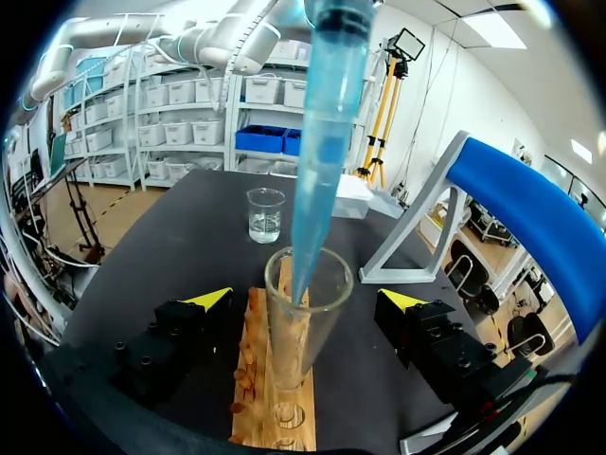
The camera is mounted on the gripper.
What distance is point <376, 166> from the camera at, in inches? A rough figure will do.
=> 72in
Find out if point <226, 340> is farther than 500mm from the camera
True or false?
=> False
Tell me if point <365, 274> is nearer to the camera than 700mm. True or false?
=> True
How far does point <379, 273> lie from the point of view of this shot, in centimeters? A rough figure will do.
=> 32cm
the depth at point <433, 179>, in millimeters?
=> 221mm
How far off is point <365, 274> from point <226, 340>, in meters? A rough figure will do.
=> 0.23m
